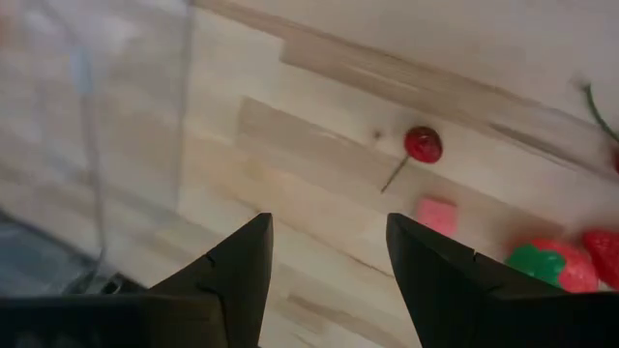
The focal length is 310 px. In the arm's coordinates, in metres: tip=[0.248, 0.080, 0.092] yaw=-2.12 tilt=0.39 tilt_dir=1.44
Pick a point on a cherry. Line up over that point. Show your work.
Cherry: pixel (424, 145)
Going straight down, the gripper lands at: (382, 127)
Offset right in the picture ≈ 0.026 m
Offset up in the picture ≈ -0.002 m
Picture right, in the arm's axes = (cos(yaw), sin(yaw)) = (cos(-2.12), sin(-2.12)) = (-0.522, -0.853)
Picture up, in the arm's axes = (-sin(yaw), cos(yaw)) = (0.853, -0.522)
Move = offset right * picture right + offset up * picture up = 0.026 * (-0.522, -0.853) + (-0.002) * (0.853, -0.522) = (-0.015, -0.021) m
New position = tip + move = (0.248, 0.080) + (-0.015, -0.021) = (0.233, 0.059) m
Distance to move = sqrt((-0.015)^2 + (-0.021)^2) = 0.026 m
Already lined up (within 0.02 m)? 0.026 >= 0.02, so no
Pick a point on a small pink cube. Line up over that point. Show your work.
Small pink cube: pixel (437, 213)
Going straight down, the gripper lands at: (382, 127)
Offset right in the picture ≈ 0.042 m
Offset up in the picture ≈ -0.054 m
Picture right, in the arm's axes = (cos(yaw), sin(yaw)) = (cos(-2.12), sin(-2.12)) = (-0.522, -0.853)
Picture up, in the arm's axes = (-sin(yaw), cos(yaw)) = (0.853, -0.522)
Move = offset right * picture right + offset up * picture up = 0.042 * (-0.522, -0.853) + (-0.054) * (0.853, -0.522) = (-0.068, -0.008) m
New position = tip + move = (0.248, 0.080) + (-0.068, -0.008) = (0.180, 0.072) m
Distance to move = sqrt((-0.068)^2 + (-0.008)^2) = 0.068 m
Already lined up (within 0.02 m)? 0.068 >= 0.02, so no
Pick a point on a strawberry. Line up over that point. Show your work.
Strawberry: pixel (555, 266)
Going straight down, the gripper lands at: (382, 127)
Offset right in the picture ≈ 0.104 m
Offset up in the picture ≈ -0.057 m
Picture right, in the arm's axes = (cos(yaw), sin(yaw)) = (cos(-2.12), sin(-2.12)) = (-0.522, -0.853)
Picture up, in the arm's axes = (-sin(yaw), cos(yaw)) = (0.853, -0.522)
Move = offset right * picture right + offset up * picture up = 0.104 * (-0.522, -0.853) + (-0.057) * (0.853, -0.522) = (-0.103, -0.059) m
New position = tip + move = (0.248, 0.080) + (-0.103, -0.059) = (0.145, 0.021) m
Distance to move = sqrt((-0.103)^2 + (-0.059)^2) = 0.119 m
Already lined up (within 0.02 m)? 0.119 >= 0.02, so no
